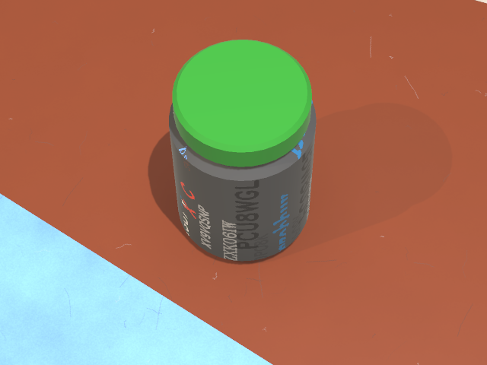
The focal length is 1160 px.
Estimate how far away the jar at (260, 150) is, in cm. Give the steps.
True size ~ 6.2 cm
Edge pixels: (172, 150), (313, 150)
Size in the image = 313 - 172 = 141 px
Depth = focal length * true size / size in the image = 1160 * 6.2 / 141 = 51.0 cm
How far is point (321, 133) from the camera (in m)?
0.598
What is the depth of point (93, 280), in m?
0.554
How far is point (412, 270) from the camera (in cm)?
55.6
